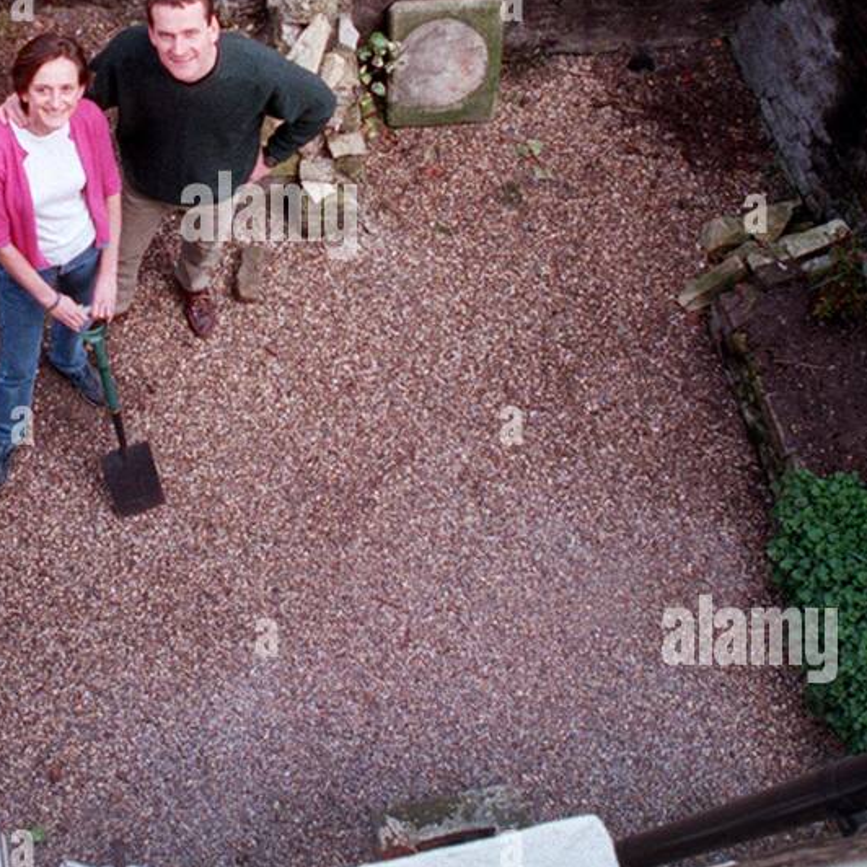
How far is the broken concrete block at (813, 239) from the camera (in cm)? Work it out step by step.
Opposite edges: (779, 252), (848, 227)
Physical span ≈ 36.0 cm
Span in pixels = √((848 − 779)² + (252 − 227)²) = 73 px
Focal length ≈ 1200 px
Depth = focal length × physical span ÷ span in pixels = 1200 × 36.0 ÷ 73 = 591.8 cm
